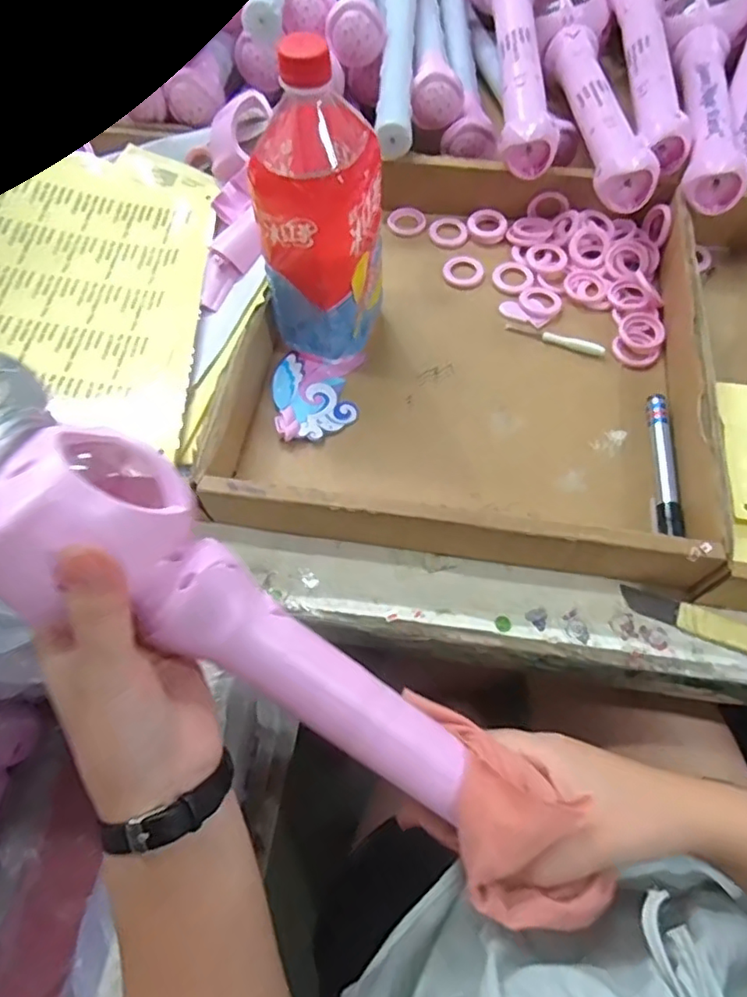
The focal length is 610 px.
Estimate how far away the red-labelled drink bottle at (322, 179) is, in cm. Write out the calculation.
Opposite edges: (314, 33), (314, 358)
Actual size ≈ 23.4 cm
Size in the image = 358 - 33 = 325 px
Depth = focal length × actual size / size in the image = 610 × 23.4 / 325 = 43.9 cm
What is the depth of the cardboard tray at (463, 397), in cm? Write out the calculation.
Opposite edges: (195, 465), (723, 465)
Actual size ≈ 43.2 cm
Size in the image = 723 - 195 = 528 px
Depth = focal length × actual size / size in the image = 610 × 43.2 / 528 = 49.9 cm
